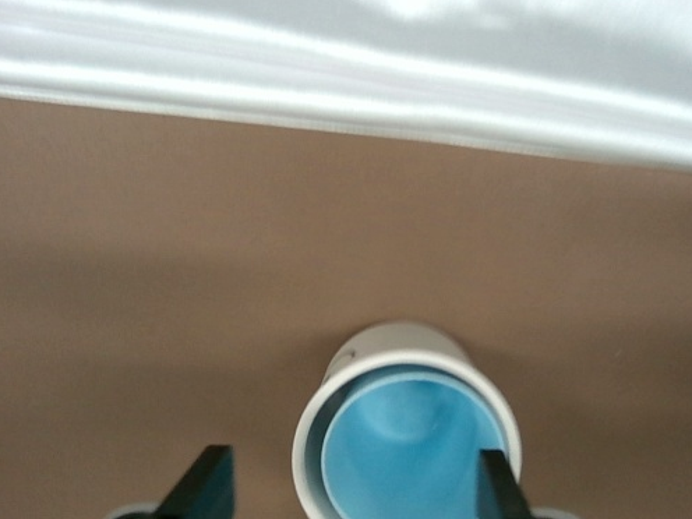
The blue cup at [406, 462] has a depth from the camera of 267 mm.
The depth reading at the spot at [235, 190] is 293 mm.
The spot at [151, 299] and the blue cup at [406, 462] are 162 mm apart.
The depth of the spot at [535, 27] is 269 mm.
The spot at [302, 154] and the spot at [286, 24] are 64 mm apart.
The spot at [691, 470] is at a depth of 285 mm.
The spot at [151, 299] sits 302 mm from the camera.
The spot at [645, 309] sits 280 mm from the camera.
